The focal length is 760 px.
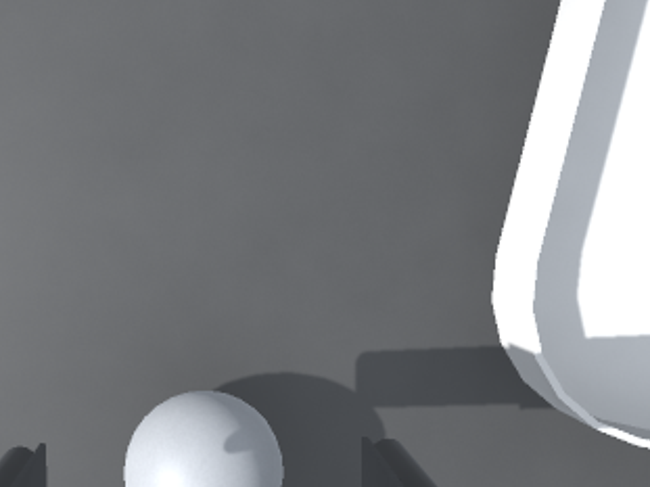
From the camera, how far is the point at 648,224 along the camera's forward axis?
0.24 metres

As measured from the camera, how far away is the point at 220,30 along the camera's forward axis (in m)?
0.22

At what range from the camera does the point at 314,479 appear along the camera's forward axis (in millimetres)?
231

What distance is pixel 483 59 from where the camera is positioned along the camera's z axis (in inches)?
9.24

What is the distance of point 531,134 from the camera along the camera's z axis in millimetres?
235

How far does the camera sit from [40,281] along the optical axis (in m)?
0.21

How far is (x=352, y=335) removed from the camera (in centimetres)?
23.1

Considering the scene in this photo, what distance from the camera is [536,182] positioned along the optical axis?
0.736 ft

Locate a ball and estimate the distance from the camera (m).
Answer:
[203,471], 0.182 m
